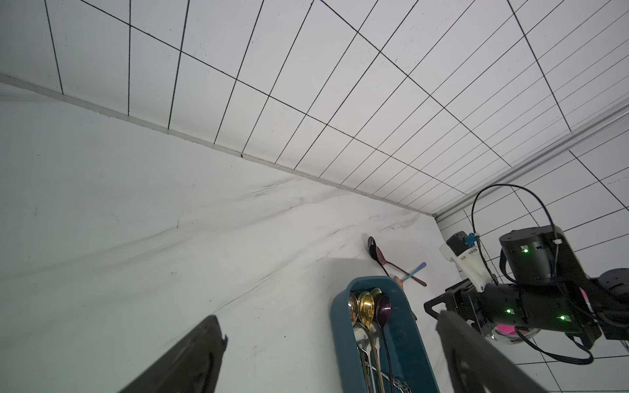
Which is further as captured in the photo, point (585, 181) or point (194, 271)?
point (585, 181)

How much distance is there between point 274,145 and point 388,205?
0.431 metres

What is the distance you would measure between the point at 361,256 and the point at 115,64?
53.5cm

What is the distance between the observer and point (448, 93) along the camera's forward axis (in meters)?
0.467

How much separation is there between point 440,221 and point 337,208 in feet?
1.731

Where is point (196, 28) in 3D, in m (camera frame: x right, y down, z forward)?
(-0.175, -0.214, 0.299)

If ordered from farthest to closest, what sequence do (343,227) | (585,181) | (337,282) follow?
1. (585,181)
2. (343,227)
3. (337,282)

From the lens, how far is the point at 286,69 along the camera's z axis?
36.2 centimetres

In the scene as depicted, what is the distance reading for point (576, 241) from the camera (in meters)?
0.605

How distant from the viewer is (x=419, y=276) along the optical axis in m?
0.630

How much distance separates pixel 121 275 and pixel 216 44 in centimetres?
30.9

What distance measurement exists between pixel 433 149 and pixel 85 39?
2.226ft

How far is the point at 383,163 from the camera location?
23.48 inches

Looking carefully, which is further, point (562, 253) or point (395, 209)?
point (395, 209)

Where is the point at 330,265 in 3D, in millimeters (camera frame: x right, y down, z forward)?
(10, 132, 456)

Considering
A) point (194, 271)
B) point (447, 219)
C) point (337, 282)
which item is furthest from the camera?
point (447, 219)

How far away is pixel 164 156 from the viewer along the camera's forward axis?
363 mm

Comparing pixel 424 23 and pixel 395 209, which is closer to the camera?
pixel 424 23

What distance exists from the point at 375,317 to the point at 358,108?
1.278 ft

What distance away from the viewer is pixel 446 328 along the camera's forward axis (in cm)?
8.9

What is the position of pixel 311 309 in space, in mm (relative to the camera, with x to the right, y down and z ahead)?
(-24, 182, 382)

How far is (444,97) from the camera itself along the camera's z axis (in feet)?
1.549

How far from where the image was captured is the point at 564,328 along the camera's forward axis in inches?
9.91
